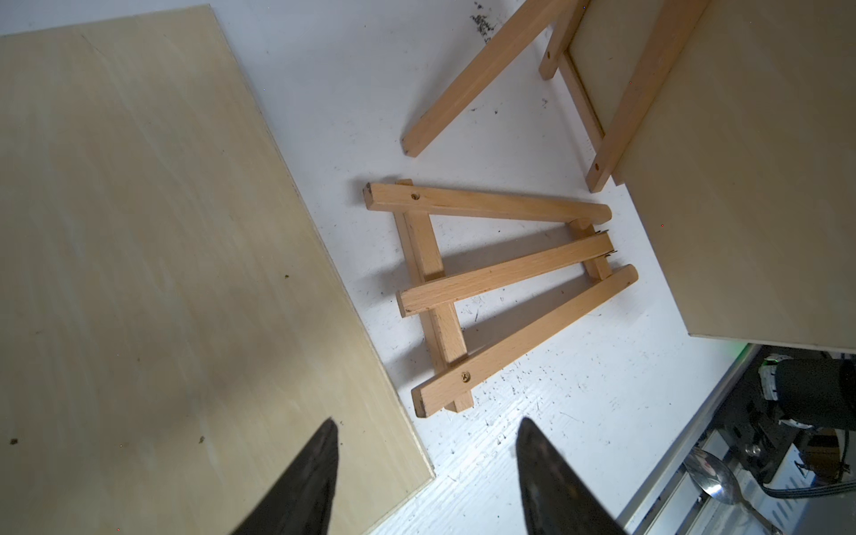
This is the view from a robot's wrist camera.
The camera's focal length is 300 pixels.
Lateral offset, tool tip to the small bare wooden easel near column 429, row 299? Answer in inches. Answer in JSON. Count right as positive.
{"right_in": 0.1}

Tell me whether the jaws would still fall short of the small bare wooden easel near column 429, row 299 once pushed 2 inches along their axis. Answer in JSON.
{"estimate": true}

